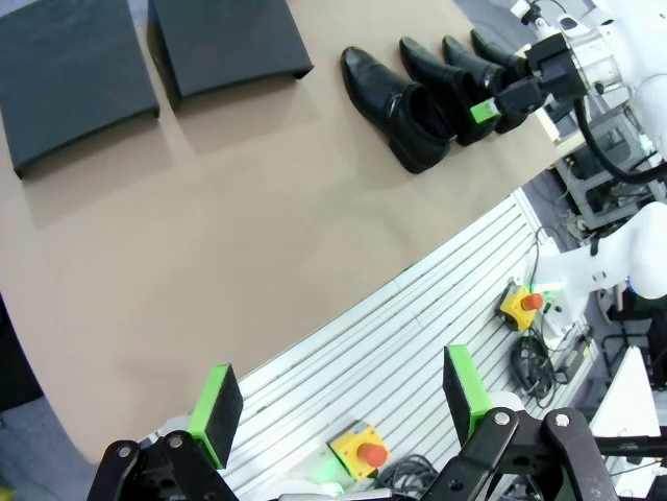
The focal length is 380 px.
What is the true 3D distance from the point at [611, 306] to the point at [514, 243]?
about 2120mm

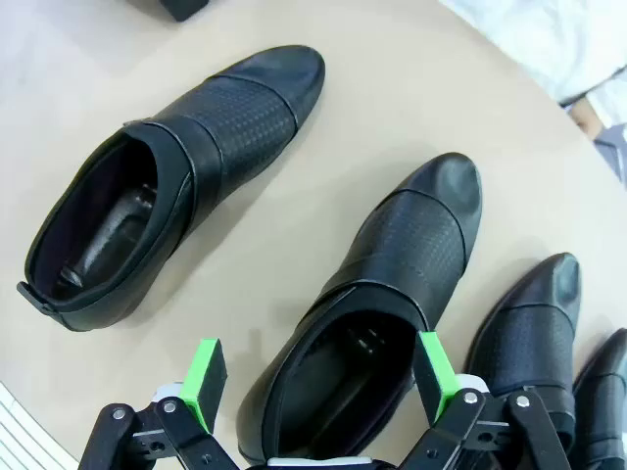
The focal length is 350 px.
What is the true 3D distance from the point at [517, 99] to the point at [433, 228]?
about 229mm

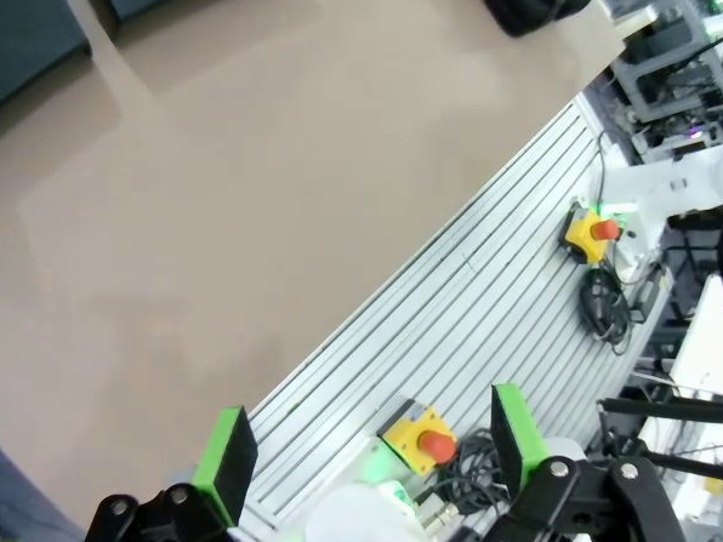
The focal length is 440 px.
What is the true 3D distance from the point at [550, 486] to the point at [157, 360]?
about 357mm

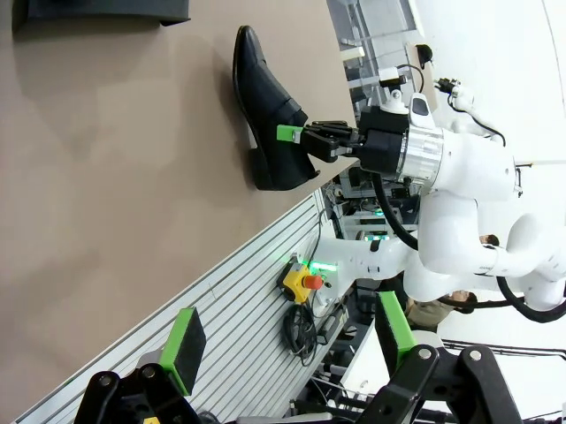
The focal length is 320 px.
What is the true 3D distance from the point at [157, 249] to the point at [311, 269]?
about 596mm

